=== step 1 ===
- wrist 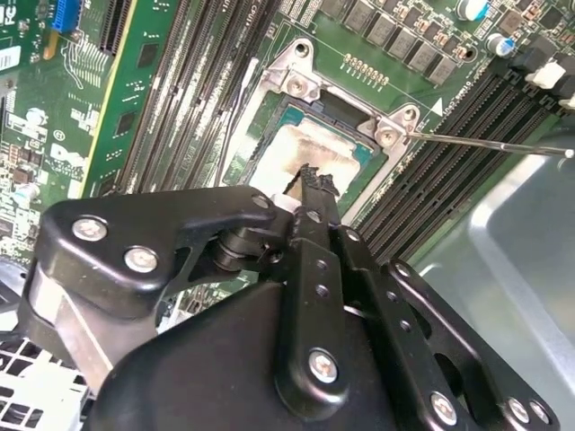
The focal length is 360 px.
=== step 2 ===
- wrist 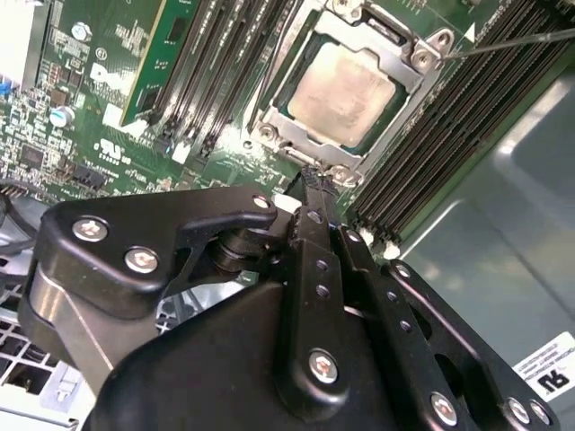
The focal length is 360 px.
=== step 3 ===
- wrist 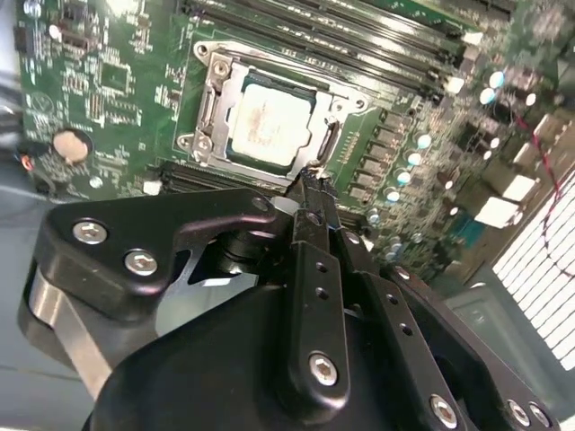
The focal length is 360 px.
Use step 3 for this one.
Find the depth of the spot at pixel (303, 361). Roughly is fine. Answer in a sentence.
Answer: The estimated depth of the spot at pixel (303, 361) from the camera is 62 mm.
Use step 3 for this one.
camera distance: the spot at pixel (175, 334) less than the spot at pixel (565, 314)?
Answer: yep
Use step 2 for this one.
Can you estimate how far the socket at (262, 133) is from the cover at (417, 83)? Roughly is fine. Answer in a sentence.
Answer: The cover at (417, 83) and the socket at (262, 133) are 80 mm apart.
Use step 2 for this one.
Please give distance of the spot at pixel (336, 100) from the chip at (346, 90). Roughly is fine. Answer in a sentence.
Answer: The actual distance between the spot at pixel (336, 100) and the chip at (346, 90) is close to 7 mm.
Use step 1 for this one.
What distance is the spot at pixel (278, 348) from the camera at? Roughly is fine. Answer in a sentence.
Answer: The depth of the spot at pixel (278, 348) is 67 mm.
